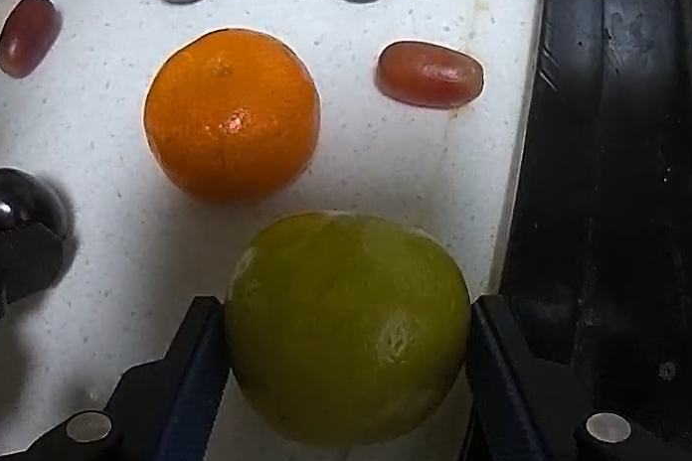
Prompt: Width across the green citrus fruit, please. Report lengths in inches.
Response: 1.7

